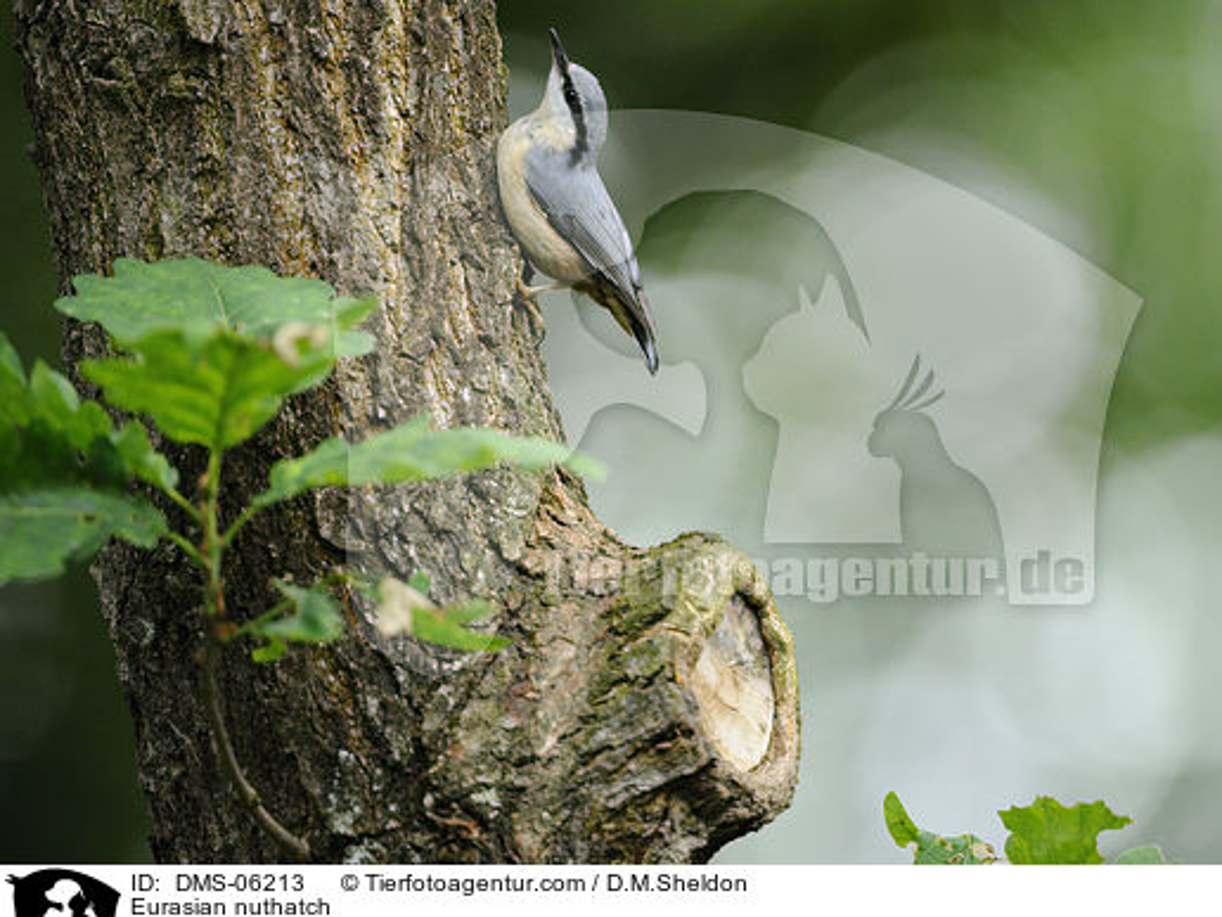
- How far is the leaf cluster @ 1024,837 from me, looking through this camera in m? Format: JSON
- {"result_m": 0.533}
